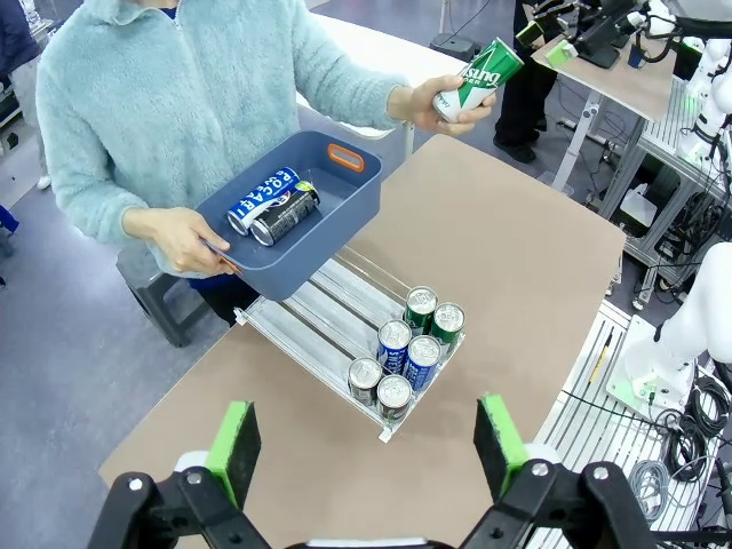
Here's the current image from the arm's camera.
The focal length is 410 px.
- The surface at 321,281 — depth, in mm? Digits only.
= 844
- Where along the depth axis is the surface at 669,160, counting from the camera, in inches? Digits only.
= 53.3
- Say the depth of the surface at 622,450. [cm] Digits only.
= 76.7
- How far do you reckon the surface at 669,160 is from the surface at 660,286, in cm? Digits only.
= 81.8
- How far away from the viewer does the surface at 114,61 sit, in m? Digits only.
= 0.452
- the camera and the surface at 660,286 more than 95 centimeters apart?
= Yes
